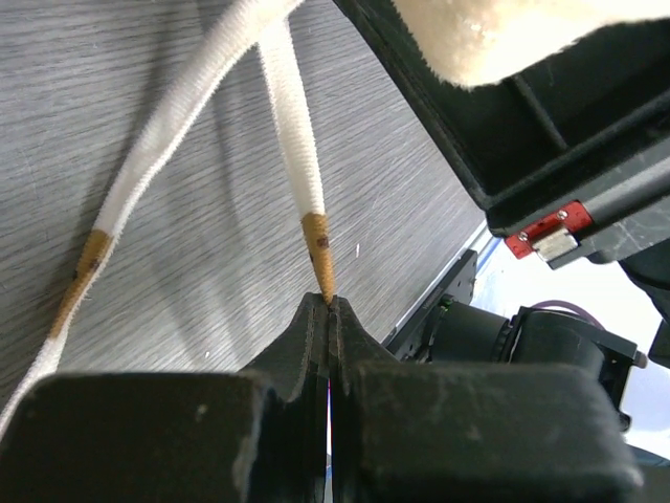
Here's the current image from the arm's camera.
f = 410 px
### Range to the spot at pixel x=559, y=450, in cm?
Looking through the camera, the spot at pixel x=559, y=450 is about 3.0 cm away.

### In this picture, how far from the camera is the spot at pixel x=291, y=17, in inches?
The distance from the camera to the spot at pixel x=291, y=17 is 6.3 in.

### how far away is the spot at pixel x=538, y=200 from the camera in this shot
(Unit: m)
The spot at pixel x=538, y=200 appears at a camera distance of 0.099 m.

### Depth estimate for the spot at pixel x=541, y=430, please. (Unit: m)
The spot at pixel x=541, y=430 sits 0.031 m from the camera.

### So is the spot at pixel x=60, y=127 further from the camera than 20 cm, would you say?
No.

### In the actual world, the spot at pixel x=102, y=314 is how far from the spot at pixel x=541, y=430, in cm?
The spot at pixel x=102, y=314 and the spot at pixel x=541, y=430 are 13.3 cm apart.

